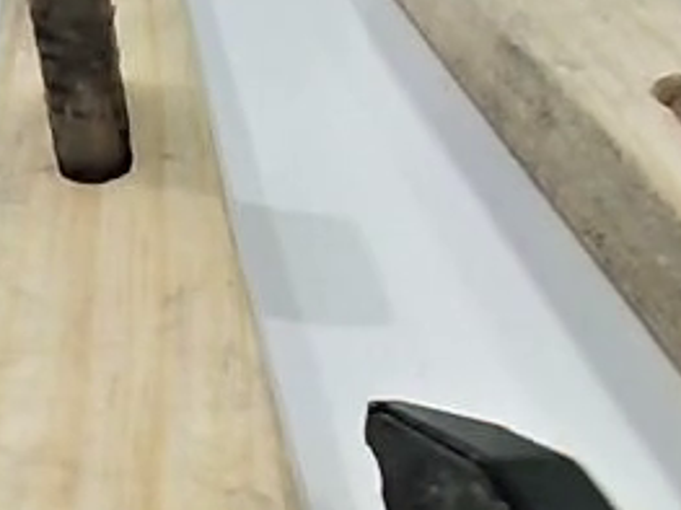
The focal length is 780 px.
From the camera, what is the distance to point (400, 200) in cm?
16.0

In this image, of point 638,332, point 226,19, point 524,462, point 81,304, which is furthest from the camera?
point 226,19

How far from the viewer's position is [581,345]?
5.36 inches

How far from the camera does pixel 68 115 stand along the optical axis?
117 millimetres

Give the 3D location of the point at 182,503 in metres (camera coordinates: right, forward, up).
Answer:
(-0.017, 0.082, -0.027)

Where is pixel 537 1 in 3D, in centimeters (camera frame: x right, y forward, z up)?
(3.9, 18.4, 5.0)

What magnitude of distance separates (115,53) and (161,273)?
33mm

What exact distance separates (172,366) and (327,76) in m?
0.112

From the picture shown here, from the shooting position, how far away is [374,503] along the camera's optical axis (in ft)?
0.357

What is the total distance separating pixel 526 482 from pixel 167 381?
4.5 cm

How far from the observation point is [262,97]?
0.183 meters

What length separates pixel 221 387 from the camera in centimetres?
9.6

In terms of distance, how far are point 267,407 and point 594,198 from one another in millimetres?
82

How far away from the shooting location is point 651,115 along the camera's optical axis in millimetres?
154

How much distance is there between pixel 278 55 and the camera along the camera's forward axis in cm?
19.8

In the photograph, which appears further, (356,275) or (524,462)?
(356,275)

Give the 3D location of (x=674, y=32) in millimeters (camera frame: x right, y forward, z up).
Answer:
(62, 176, 41)

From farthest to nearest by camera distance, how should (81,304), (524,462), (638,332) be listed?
(638,332)
(81,304)
(524,462)

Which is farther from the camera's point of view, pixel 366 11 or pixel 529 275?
pixel 366 11

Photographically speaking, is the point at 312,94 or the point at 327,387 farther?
the point at 312,94

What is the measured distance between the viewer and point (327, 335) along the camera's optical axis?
0.131m

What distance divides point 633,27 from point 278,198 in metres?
0.077

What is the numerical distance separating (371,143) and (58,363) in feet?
0.316
